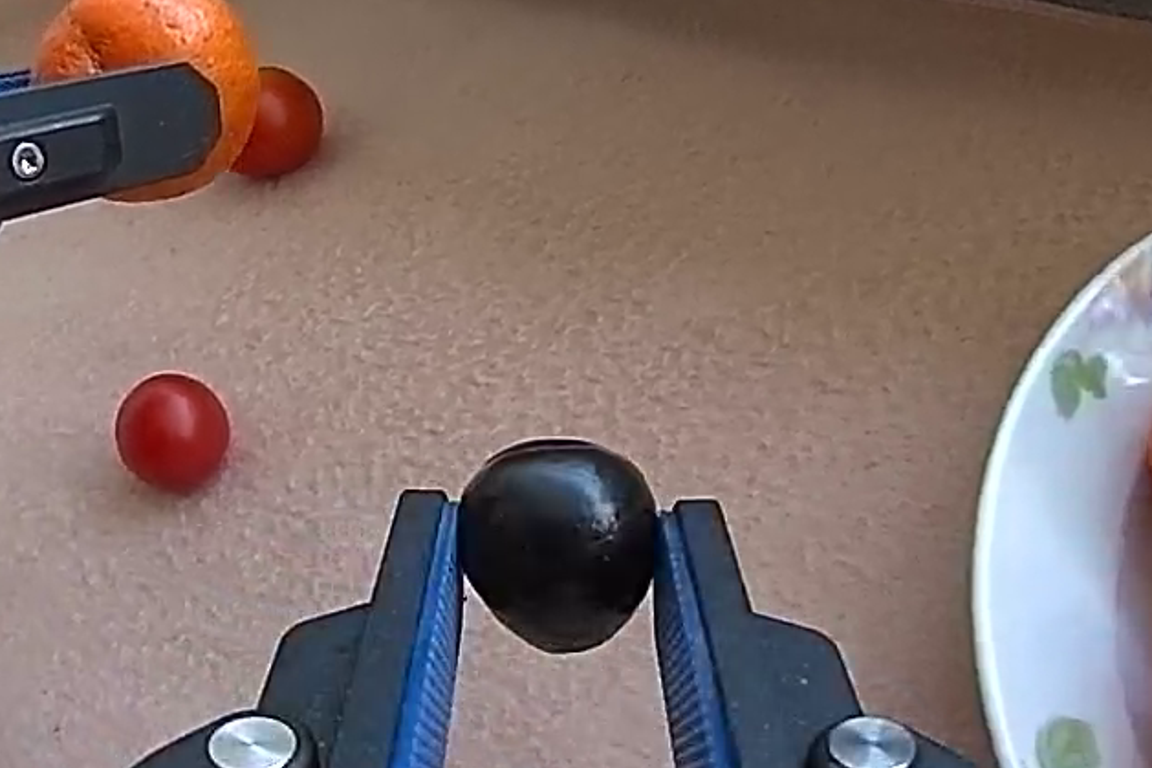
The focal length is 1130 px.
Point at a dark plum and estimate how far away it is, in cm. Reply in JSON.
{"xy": [561, 543], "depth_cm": 11.2}
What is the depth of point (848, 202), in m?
0.253
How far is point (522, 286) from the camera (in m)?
0.255
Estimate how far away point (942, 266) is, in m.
0.233
